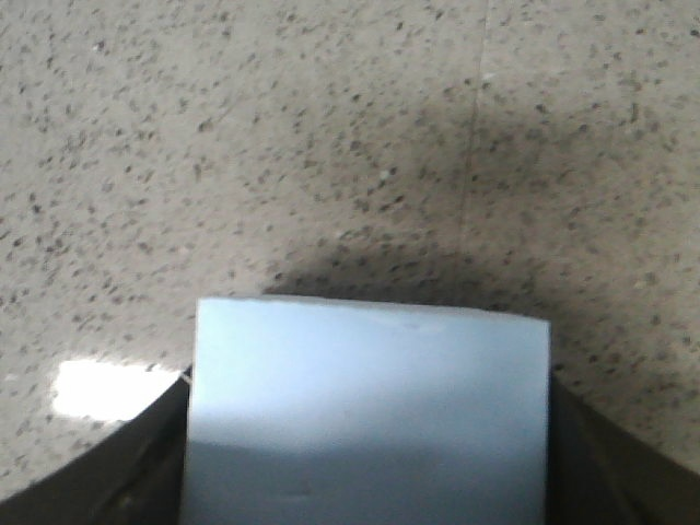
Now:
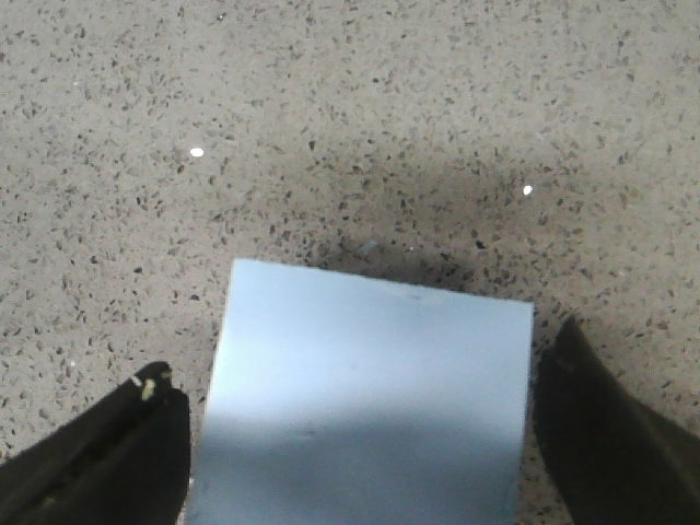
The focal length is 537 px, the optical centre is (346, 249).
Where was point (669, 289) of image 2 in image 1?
[228, 271]
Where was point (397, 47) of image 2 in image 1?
out of view
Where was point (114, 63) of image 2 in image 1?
out of view
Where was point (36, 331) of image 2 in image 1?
out of view
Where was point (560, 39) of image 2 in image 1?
out of view
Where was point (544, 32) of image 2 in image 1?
out of view
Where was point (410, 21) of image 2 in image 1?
out of view
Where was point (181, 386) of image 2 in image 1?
on the gripper
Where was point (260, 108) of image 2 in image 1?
out of view
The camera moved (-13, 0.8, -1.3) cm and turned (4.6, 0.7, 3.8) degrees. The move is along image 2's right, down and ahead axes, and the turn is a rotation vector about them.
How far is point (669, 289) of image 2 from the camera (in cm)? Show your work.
In image 1: (228, 271)
Lens distortion: small
With the camera's turn undone = (228, 271) rotated by (-4.6, -0.7, -3.8) degrees = (223, 323)
Shift in x = 223 − 669 = -446 px
Pixels from centre = 223 − 346 = -123 px
Depth = (focal length × move right − pixels from centre × move ahead) / shift = (537 × (-13) − (-123) × (-1.3)) / (-446) = (-6981 − 159.9) / (-446) = -7140.9 / (-446) = 16.0 cm
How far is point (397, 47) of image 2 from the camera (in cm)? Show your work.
In image 1: out of view, so can't triangulate
Estimated depth ≈ 17.6 cm
